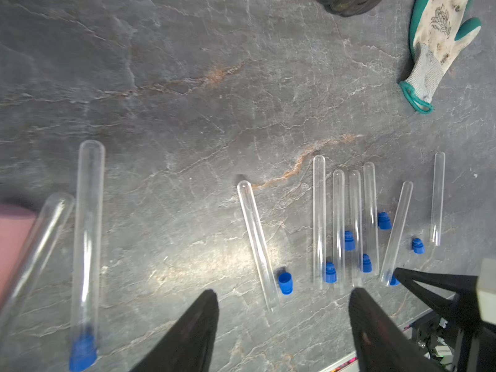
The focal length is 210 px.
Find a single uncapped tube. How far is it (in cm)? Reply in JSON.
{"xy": [258, 244], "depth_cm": 21.1}
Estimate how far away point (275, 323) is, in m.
0.241
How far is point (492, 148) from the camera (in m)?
0.429
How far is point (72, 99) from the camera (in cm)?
14.3
